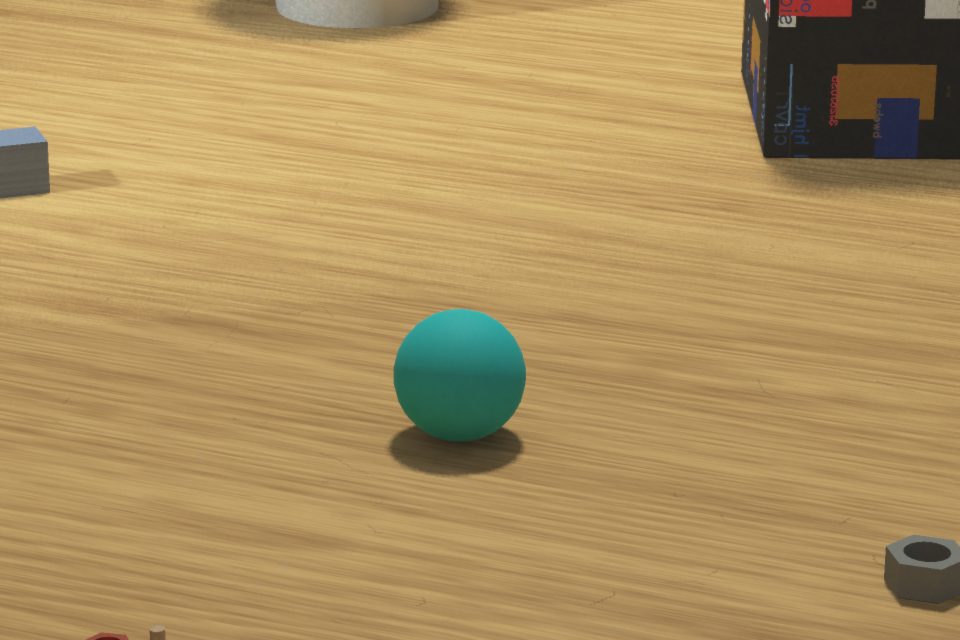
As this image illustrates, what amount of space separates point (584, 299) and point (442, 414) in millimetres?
120

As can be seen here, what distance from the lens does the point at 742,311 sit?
82.1 cm

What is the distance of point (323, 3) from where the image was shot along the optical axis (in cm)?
109.3

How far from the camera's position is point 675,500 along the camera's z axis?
703mm

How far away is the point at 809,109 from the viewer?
945mm

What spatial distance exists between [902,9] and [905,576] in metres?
0.32

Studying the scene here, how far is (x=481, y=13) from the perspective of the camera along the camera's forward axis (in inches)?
43.94

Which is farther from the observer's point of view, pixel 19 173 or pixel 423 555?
pixel 19 173

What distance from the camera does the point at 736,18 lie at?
3.646 ft

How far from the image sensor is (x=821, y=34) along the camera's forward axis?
93.6cm

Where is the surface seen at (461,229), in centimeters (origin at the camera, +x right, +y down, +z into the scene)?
(-0.5, -2.7, 88.5)

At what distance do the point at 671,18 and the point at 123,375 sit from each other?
395 mm

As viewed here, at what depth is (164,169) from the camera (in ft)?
3.08

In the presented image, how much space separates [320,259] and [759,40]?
190 mm

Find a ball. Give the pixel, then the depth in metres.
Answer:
[459, 375], 0.716 metres

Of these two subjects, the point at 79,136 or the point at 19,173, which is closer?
the point at 19,173

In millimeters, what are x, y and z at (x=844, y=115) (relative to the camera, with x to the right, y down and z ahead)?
(116, -65, 945)
